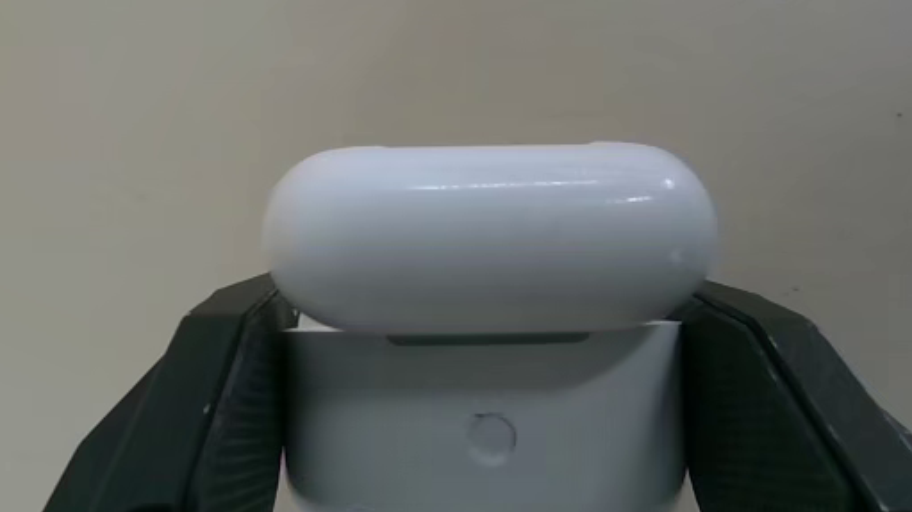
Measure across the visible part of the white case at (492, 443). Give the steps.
Physical size ≈ 4.8 cm
Endpoints: (286, 448), (680, 440)
Size in the image = √((680 − 286)² + (448 − 440)²) = 394 px
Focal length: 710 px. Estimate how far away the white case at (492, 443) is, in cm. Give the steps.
Distance = focal length × physical size ÷ size in the image = 710 × 4.8 ÷ 394 = 8.6 cm
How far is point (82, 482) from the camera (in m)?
0.06
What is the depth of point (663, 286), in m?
0.07
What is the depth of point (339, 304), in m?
0.07
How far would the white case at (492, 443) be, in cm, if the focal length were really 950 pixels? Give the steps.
Distance = focal length × physical size ÷ size in the image = 950 × 4.8 ÷ 394 = 11.6 cm
